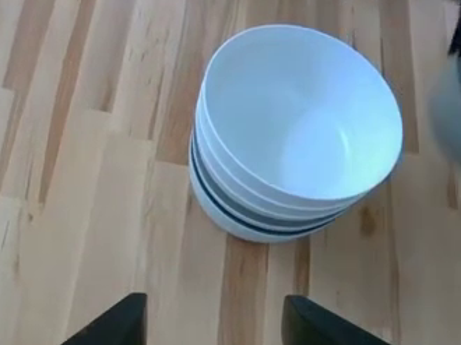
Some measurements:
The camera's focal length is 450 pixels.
In camera coordinates, the top white bowl at (301, 109) has a depth of 38.2 centimeters.
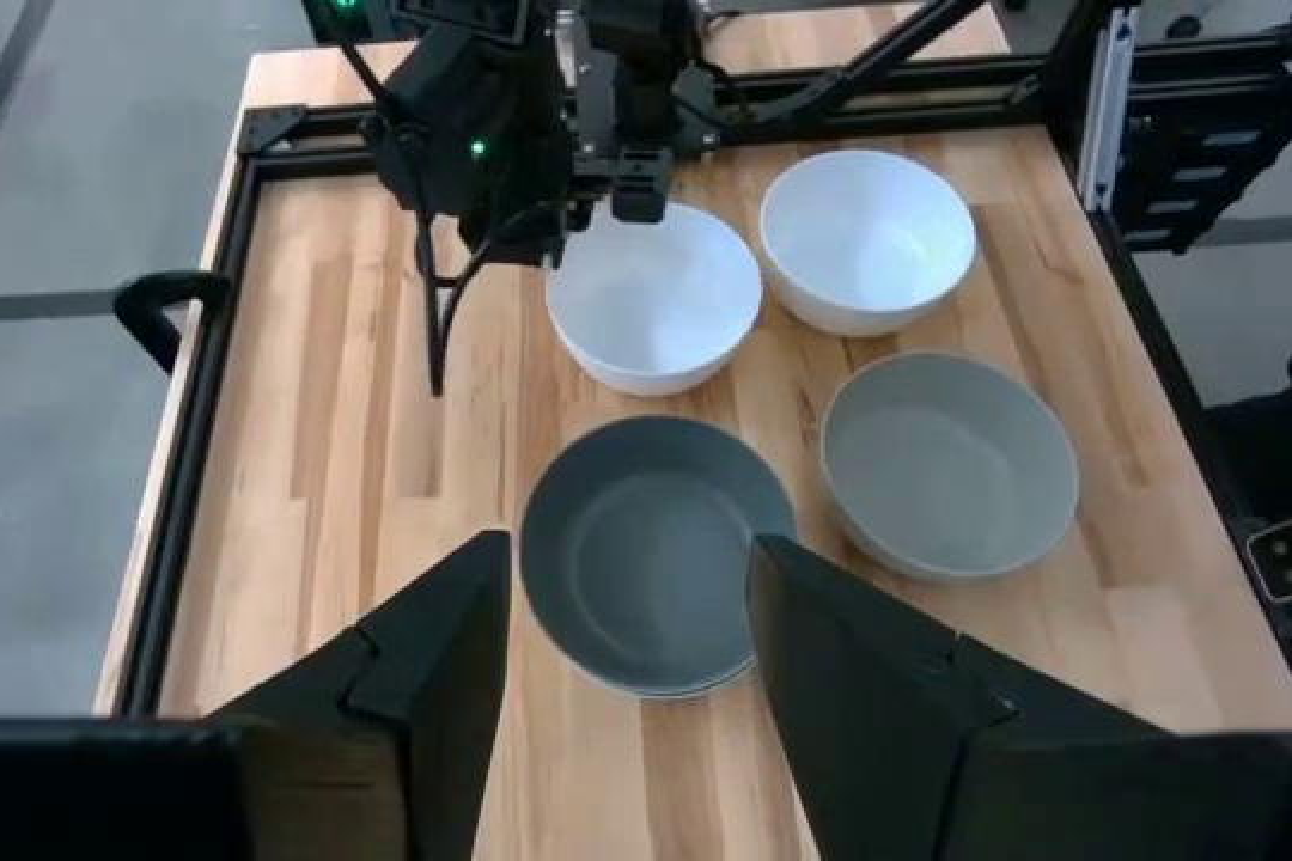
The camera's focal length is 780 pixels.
In camera coordinates, the black frame rail at (1214, 84) has a depth of 68.7 centimeters.
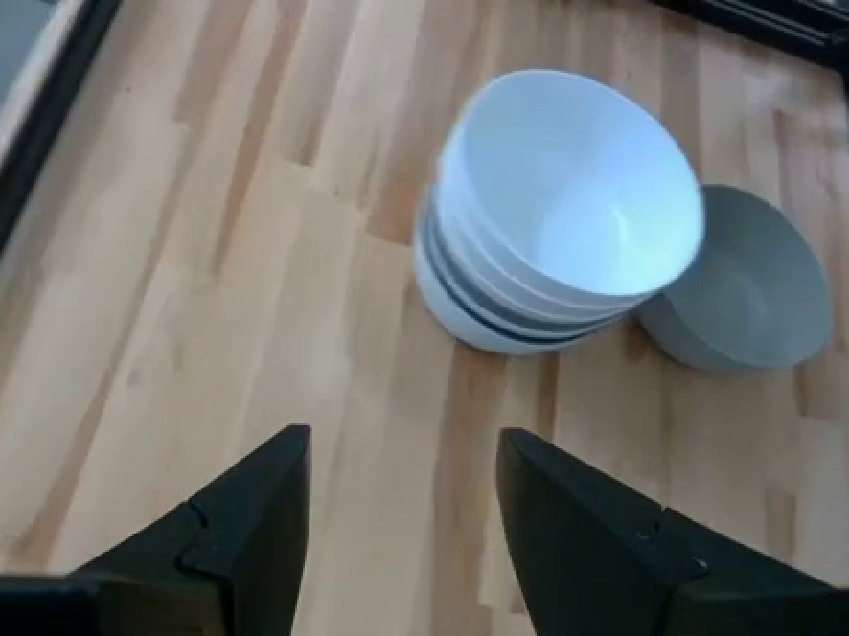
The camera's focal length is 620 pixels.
In camera coordinates, the top white bowl at (570, 173) has a depth of 39.9 centimeters.
